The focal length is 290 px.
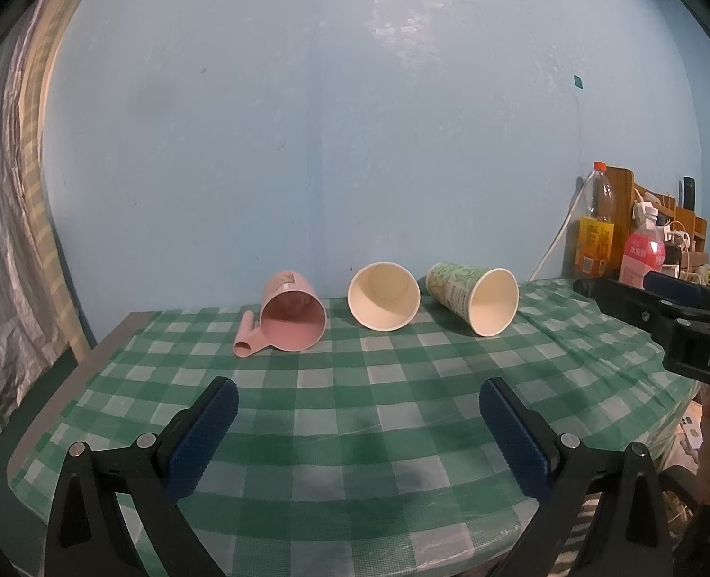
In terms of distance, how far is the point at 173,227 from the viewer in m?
0.385

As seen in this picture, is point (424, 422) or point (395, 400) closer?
point (424, 422)

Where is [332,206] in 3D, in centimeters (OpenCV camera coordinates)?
(-3.3, -12.2, 41.8)

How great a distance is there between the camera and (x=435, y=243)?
0.464 meters

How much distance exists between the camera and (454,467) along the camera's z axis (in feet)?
0.550

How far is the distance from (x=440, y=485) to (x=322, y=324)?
214 mm

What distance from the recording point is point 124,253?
0.379 metres

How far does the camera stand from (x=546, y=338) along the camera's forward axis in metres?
0.319

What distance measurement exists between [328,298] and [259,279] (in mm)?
114

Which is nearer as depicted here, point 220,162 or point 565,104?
point 220,162

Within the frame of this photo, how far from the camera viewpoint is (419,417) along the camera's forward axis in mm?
220

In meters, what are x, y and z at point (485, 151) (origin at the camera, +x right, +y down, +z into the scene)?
(0.222, -0.235, 0.421)

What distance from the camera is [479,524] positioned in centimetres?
12.1

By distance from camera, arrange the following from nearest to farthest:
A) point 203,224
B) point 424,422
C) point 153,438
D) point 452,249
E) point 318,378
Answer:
point 153,438
point 424,422
point 318,378
point 203,224
point 452,249

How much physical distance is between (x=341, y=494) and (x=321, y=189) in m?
0.379

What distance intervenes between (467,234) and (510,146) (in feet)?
0.623

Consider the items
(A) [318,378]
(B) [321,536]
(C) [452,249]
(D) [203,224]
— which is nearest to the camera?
(B) [321,536]

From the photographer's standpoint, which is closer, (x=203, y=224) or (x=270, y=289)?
(x=270, y=289)

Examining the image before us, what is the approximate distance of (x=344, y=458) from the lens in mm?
183

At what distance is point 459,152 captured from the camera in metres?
0.417

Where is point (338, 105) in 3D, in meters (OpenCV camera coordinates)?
(-0.024, -0.268, 0.366)

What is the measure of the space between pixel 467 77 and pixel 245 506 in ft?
1.993

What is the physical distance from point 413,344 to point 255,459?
21.7cm
